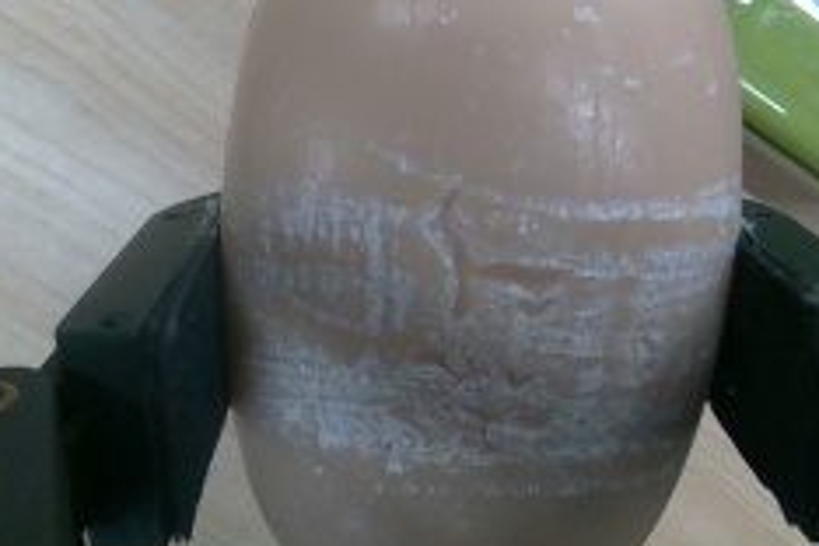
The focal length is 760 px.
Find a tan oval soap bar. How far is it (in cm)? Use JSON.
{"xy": [484, 155], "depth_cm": 7.0}
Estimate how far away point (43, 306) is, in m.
0.170
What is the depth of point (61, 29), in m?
0.152
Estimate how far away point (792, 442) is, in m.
0.077
